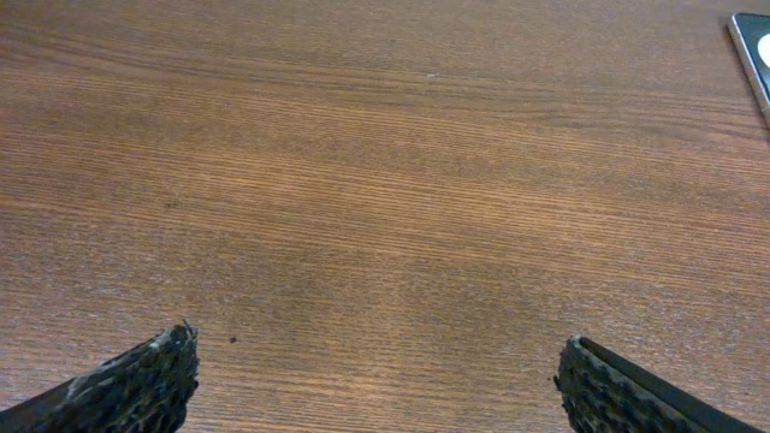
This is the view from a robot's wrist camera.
the phone side relative to gripper (left/right) = right
Cam-frame TCP up/down to face the phone = up
forward reach from the gripper tips to the phone (millimetres) = 263
